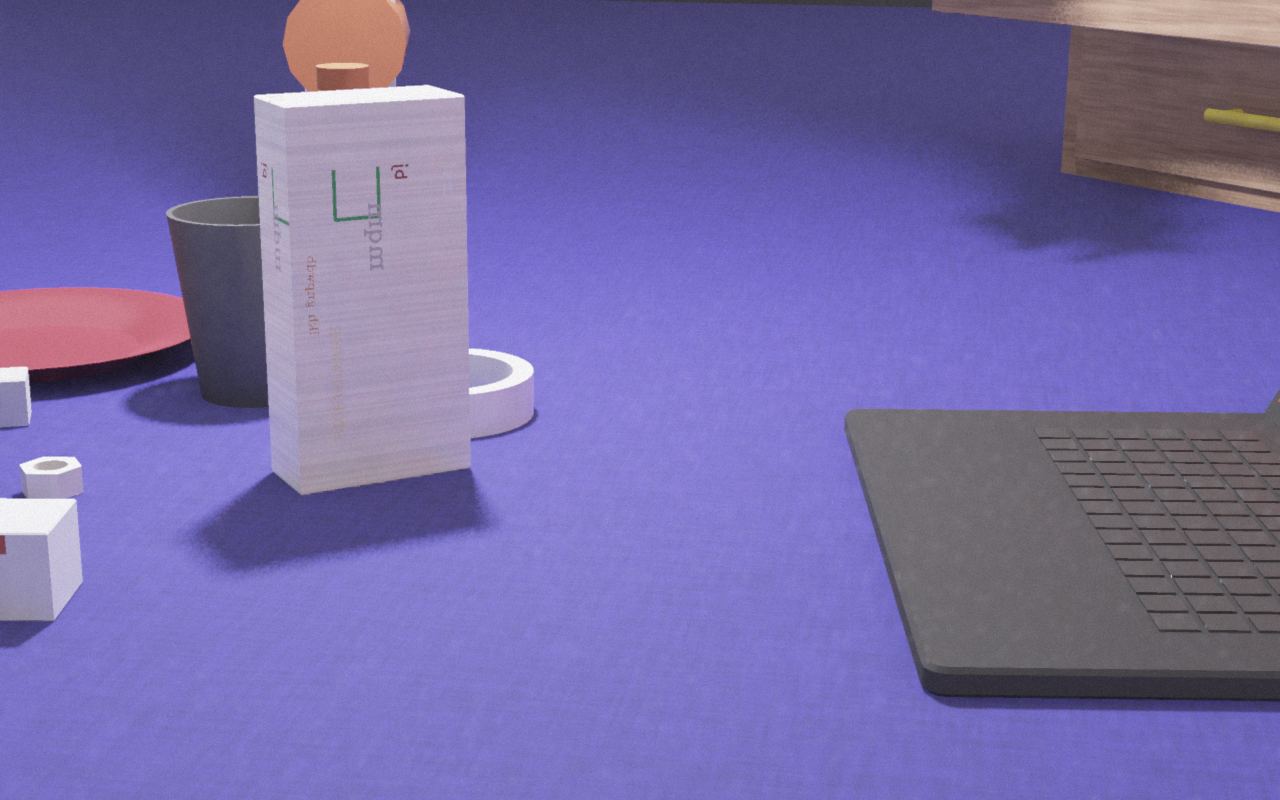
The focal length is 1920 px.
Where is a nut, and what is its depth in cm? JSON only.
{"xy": [51, 478], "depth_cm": 90.0}
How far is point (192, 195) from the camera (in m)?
1.68
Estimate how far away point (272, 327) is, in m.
0.92
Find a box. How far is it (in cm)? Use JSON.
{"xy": [364, 284], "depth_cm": 90.3}
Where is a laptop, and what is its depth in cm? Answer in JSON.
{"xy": [1080, 549], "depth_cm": 81.9}
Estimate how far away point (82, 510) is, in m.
0.89
